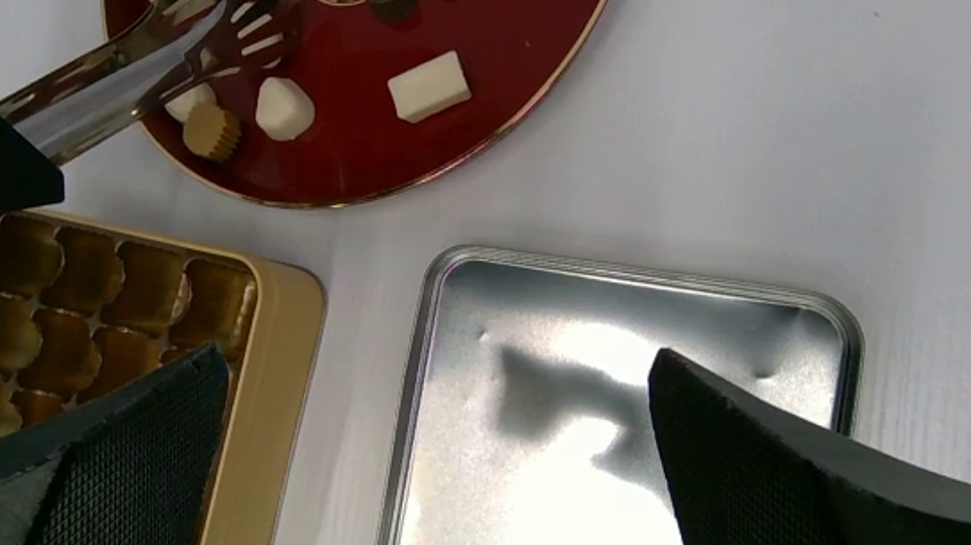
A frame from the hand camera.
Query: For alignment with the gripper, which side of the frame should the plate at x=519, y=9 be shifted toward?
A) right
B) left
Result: B) left
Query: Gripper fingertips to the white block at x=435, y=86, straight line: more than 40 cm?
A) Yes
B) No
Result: B) No
